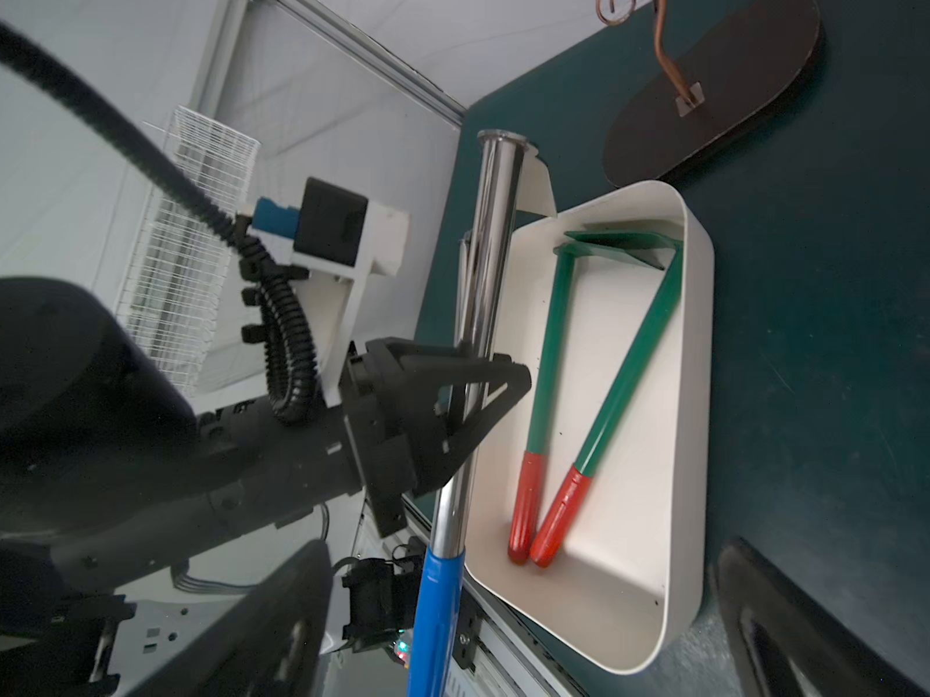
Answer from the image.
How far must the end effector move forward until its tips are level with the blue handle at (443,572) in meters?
0.091 m ahead.
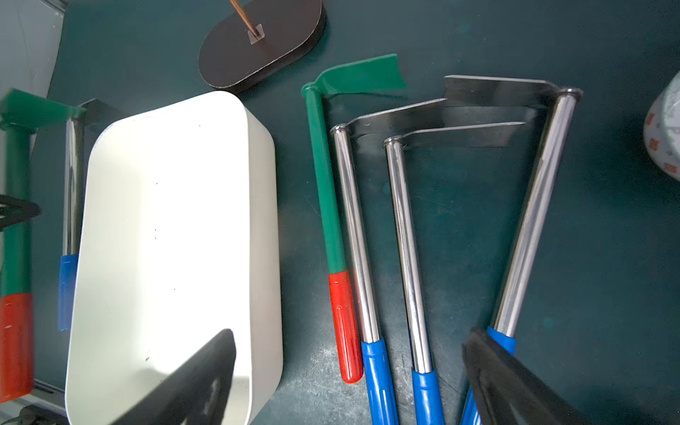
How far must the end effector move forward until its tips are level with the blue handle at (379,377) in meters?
0.088 m ahead.
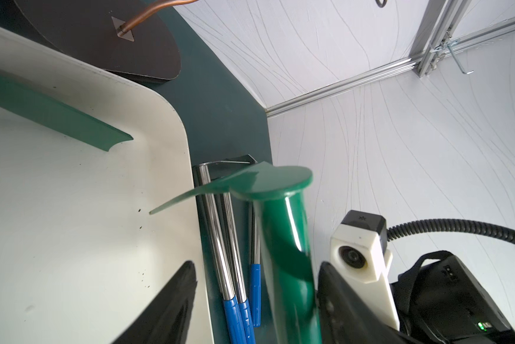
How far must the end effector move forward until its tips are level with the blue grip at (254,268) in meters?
0.244 m ahead.
